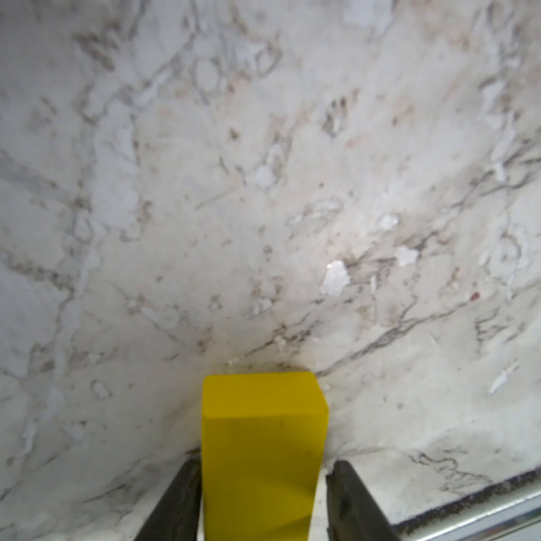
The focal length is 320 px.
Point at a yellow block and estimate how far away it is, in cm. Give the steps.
Pixel: (265, 411)
Endpoints: (202, 471), (318, 471)
Size in the image = 318 - 202 = 116 px
Physical size ~ 2.8 cm
Distance = focal length * physical size / size in the image = 320 * 2.8 / 116 = 7.7 cm
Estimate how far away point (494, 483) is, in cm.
12.5
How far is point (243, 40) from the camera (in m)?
0.061
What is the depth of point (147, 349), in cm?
8.1
